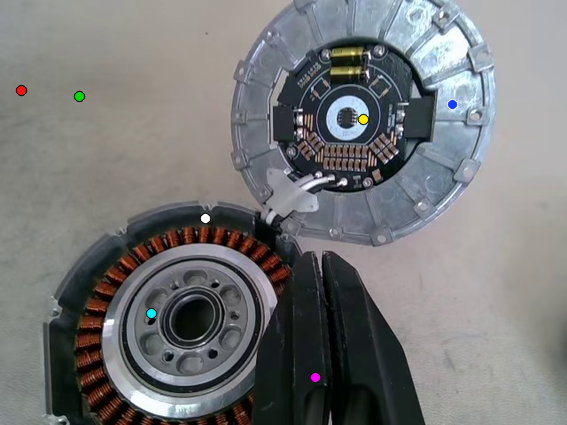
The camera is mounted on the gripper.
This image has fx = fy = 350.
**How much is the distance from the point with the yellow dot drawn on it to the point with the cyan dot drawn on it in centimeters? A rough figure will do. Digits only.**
9

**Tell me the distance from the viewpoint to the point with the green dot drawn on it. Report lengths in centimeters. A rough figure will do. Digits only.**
20

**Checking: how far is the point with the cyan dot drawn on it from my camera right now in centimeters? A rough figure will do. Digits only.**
11

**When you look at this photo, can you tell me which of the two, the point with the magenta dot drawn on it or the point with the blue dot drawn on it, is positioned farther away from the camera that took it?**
point with the blue dot drawn on it

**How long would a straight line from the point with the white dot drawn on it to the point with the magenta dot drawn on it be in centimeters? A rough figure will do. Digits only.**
8

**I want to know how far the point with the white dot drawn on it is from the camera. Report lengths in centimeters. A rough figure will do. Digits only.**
13

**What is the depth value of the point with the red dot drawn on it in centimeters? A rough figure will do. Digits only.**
20

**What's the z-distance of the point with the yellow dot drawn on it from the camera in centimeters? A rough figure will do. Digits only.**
11

